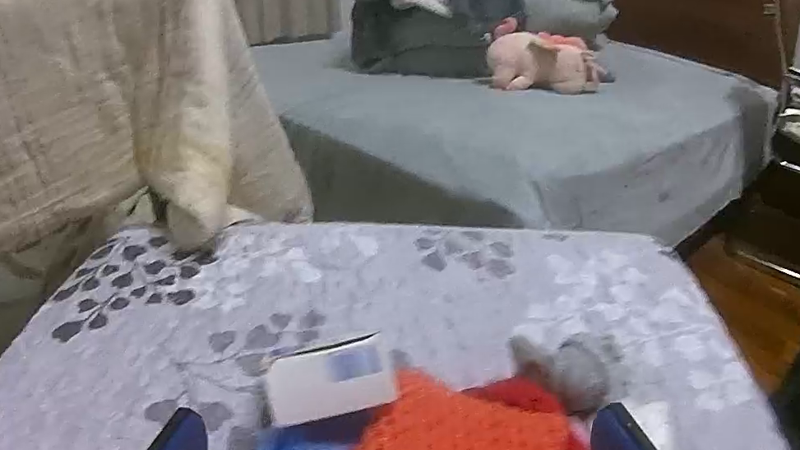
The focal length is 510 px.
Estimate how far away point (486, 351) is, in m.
0.33
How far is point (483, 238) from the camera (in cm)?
45.0
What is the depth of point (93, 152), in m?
0.43
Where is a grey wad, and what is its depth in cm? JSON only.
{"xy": [568, 365], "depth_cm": 26.0}
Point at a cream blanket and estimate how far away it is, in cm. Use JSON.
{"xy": [70, 102], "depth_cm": 38.6}
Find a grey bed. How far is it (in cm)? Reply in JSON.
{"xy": [524, 136], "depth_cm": 83.7}
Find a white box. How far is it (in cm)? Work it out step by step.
Position in the image: (330, 378)
Opposite edges: (265, 396), (394, 365)
Apparent size = √((394 - 265)² + (396 - 365)²) = 133 px
True size ≈ 5.6 cm
Depth = focal length · true size / apparent size = 510 · 5.6 / 133 = 21.5 cm
